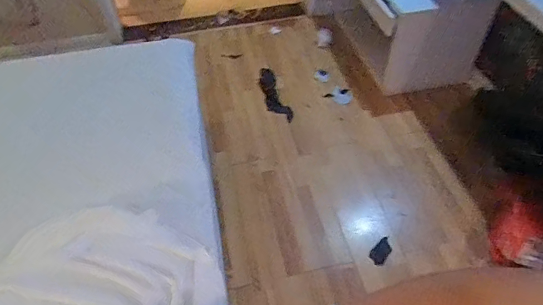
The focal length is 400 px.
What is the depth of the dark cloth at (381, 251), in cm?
165.0
